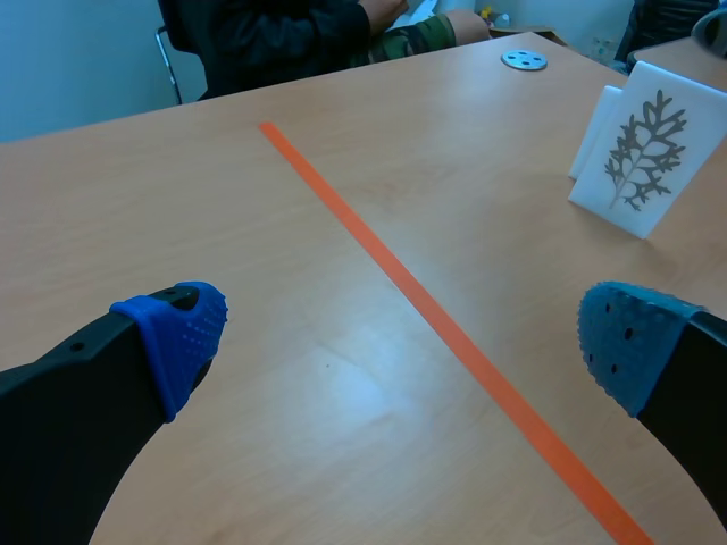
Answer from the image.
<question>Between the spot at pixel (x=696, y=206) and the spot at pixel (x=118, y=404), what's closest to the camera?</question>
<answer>the spot at pixel (x=118, y=404)</answer>
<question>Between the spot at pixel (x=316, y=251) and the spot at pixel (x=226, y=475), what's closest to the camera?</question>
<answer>the spot at pixel (x=226, y=475)</answer>
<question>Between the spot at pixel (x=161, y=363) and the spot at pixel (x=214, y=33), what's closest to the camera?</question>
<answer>the spot at pixel (x=161, y=363)</answer>
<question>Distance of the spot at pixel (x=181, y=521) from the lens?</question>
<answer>25.9 cm</answer>
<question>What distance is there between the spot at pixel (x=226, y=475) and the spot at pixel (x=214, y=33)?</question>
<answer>76.1 cm</answer>
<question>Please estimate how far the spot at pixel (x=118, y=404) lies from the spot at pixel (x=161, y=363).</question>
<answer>1.2 cm</answer>
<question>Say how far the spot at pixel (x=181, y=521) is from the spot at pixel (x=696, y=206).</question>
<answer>55.7 cm</answer>
